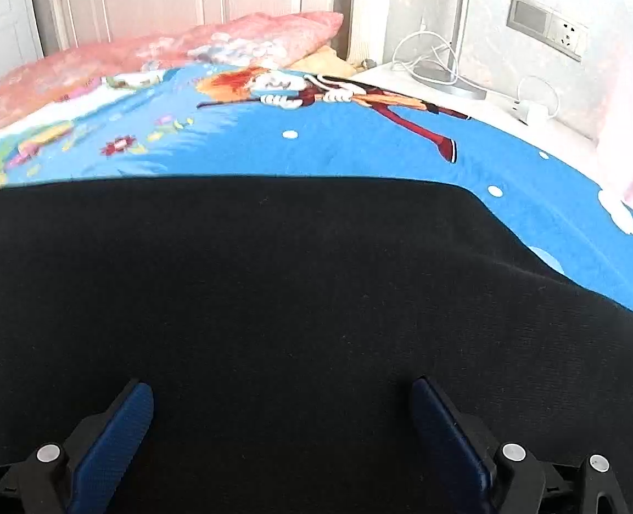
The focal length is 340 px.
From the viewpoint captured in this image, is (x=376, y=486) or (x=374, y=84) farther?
(x=374, y=84)

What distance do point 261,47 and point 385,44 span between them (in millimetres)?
332

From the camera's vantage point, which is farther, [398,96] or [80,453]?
[398,96]

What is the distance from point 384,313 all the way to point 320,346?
1.04 inches

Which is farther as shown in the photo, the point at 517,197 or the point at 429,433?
the point at 517,197

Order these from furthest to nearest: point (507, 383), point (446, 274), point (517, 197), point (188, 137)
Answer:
point (188, 137)
point (517, 197)
point (446, 274)
point (507, 383)

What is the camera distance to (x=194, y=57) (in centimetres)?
49.1

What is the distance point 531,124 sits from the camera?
0.469 m

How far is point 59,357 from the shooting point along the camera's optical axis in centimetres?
9.9

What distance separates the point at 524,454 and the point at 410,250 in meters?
0.090

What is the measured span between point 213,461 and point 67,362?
68 mm

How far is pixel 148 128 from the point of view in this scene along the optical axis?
28.8cm

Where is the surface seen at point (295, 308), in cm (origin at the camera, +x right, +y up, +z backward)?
(-0.7, -1.8, -11.9)

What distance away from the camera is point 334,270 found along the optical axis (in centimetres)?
12.9

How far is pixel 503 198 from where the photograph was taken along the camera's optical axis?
22.9 cm

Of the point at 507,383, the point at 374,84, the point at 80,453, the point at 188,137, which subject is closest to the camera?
the point at 80,453

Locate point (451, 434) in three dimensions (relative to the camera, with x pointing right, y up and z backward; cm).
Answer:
(3.7, -4.6, -7.6)

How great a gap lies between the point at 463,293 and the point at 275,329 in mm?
74

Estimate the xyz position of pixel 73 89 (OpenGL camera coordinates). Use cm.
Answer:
(-45.6, 34.7, -47.4)

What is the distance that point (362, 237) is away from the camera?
139 millimetres

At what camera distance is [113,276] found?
0.123 metres

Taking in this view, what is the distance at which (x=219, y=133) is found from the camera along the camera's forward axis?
269 millimetres
